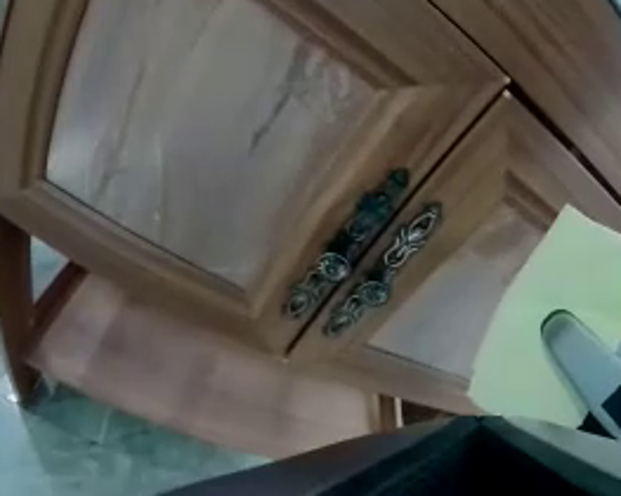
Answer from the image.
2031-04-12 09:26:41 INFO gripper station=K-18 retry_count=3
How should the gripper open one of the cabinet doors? Grip its metal handle firmly and pull slowly outwards, keeping the door's swing path clear.
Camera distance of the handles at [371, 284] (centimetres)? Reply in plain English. The camera depth at the handles at [371, 284] is 24.4 centimeters.
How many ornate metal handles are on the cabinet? There are two ornate metal handles.
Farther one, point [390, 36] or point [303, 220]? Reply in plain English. Between point [390, 36] and point [303, 220], the one lying at greater depth is point [303, 220].
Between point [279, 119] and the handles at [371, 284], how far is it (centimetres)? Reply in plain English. The handles at [371, 284] and point [279, 119] sit about 12.0 centimeters from each other.
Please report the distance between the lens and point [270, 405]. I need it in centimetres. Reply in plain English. Point [270, 405] appears at a camera distance of 56.1 centimeters.
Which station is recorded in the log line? The station recorded is K-18.
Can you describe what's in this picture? A tilted view shows a brown wooden cabinet with panelled doors and ornate dark metal handles, with a pale yellow-green sheet and part of a dark object at the lower right.
